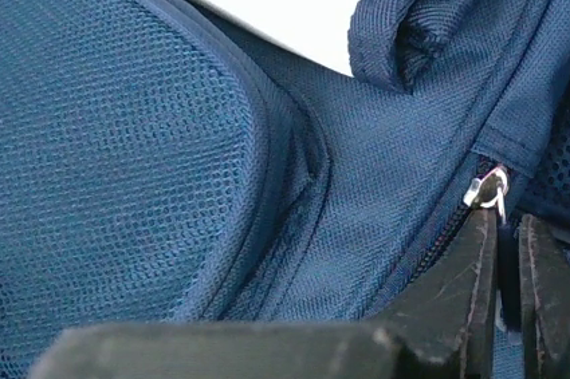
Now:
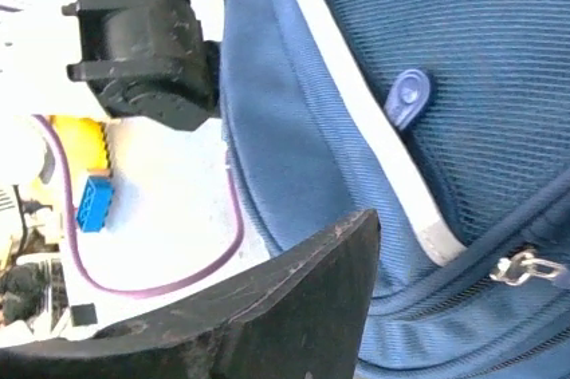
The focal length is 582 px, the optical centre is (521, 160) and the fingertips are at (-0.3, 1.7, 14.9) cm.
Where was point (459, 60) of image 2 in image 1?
[6, 254]
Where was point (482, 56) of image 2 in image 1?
[33, 243]
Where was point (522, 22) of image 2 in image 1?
[71, 195]
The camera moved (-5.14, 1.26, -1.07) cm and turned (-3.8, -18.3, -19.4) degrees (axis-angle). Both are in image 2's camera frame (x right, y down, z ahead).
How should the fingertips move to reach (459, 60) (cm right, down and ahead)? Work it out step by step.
Match in image 1: (6, 254)
Lens distortion: small
With the camera's turn undone = (6, 254) rotated by (3.8, 18.3, 19.4) degrees = (273, 86)
Disparity in x = 273 - 459 = -186 px
Pixels from centre = 273 - 521 = -248 px
Depth = (focal length * move right - pixels from centre * move ahead) / disparity = (582 * (-5.14) - (-248) * (-1.07)) / (-186) = (-2991.48 - 265.36) / (-186) = -3256.84 / (-186) = 17.5 cm
Right of the camera = (x - centre x) * depth / focal length = (459 - 521) * 17.5 / 582 = -1.9 cm
Down from the camera = (y - centre y) * depth / focal length = (60 - 160) * 17.5 / 582 = -3.0 cm
From the fingertips = (right, down, depth) - fingertips = (-1.9, -3.0, 17.5) - (-0.3, 1.7, 14.9) = (-1.6, -4.7, 2.6) cm
Between the fingers? no
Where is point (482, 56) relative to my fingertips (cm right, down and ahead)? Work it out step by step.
Match in image 1: (33, 243)
Lens distortion: small
With the camera's turn undone = (33, 243) rotated by (3.8, 18.3, 19.4) degrees = (293, 84)
Disparity in x = 293 - 482 = -189 px
Pixels from centre = 293 - 521 = -228 px
Depth = (focal length * move right - pixels from centre * move ahead) / disparity = (582 * (-5.14) - (-228) * (-1.07)) / (-189) = (-2991.48 - 243.96) / (-189) = -3235.44 / (-189) = 17.1 cm
Right of the camera = (x - centre x) * depth / focal length = (482 - 521) * 17.1 / 582 = -1.1 cm
Down from the camera = (y - centre y) * depth / focal length = (56 - 160) * 17.1 / 582 = -3.1 cm
From the fingertips = (right, down, depth) - fingertips = (-1.1, -3.1, 17.1) - (-0.3, 1.7, 14.9) = (-0.8, -4.8, 2.2) cm
Between the fingers? no
